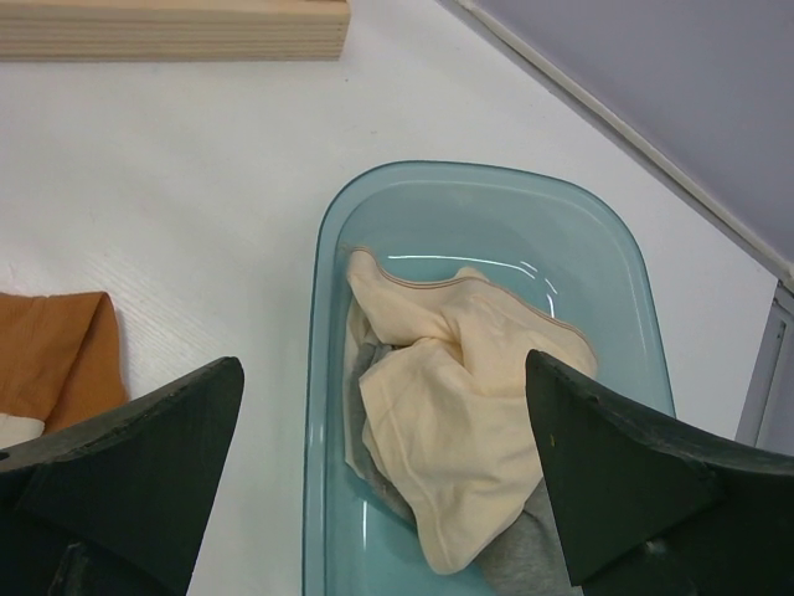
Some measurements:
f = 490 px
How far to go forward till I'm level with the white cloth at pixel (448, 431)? 4.9cm
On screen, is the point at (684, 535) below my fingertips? Yes
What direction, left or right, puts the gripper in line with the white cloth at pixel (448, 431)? Right
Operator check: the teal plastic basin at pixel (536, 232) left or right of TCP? Right
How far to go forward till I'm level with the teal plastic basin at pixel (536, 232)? 21.9cm
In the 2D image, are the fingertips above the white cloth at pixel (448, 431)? Yes
